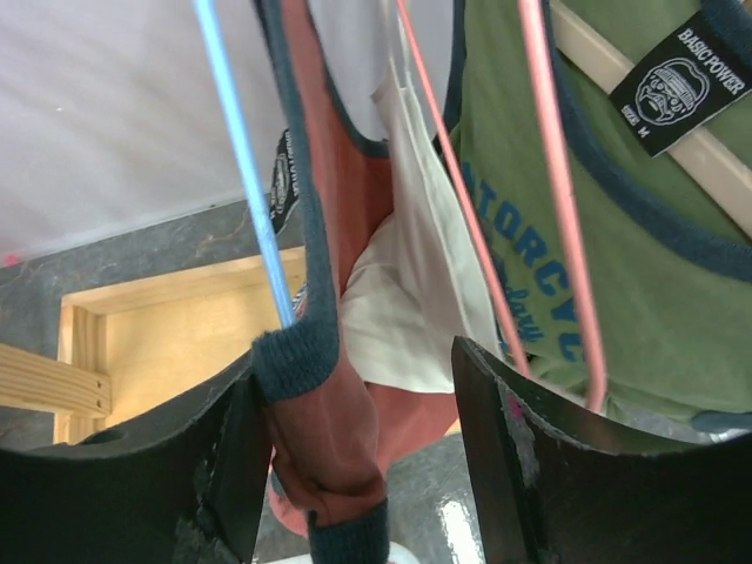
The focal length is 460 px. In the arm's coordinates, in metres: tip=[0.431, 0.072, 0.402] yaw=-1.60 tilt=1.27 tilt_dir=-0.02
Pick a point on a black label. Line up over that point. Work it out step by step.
Black label: at (690, 76)
Going straight down, the gripper lands at: (387, 432)
Error right in the picture ~ 0.132 m
Error up in the picture ~ 0.108 m
Picture right, in the arm's axes = (cos(yaw), sin(yaw)) = (cos(-1.60), sin(-1.60)) = (-0.029, -1.000)
Picture up, in the arm's axes = (-sin(yaw), cos(yaw)) = (1.000, -0.029)
Move = error right * picture right + error up * picture up = 0.132 * (-0.029, -1.000) + 0.108 * (1.000, -0.029) = (0.104, -0.135) m
Goal = tip + move = (0.431, 0.072) + (0.104, -0.135) = (0.535, -0.063) m
Distance to move = sqrt(0.104**2 + (-0.135)**2) = 0.170 m
Lined up to begin with (within 0.02 m)? 0.170 >= 0.02, so no
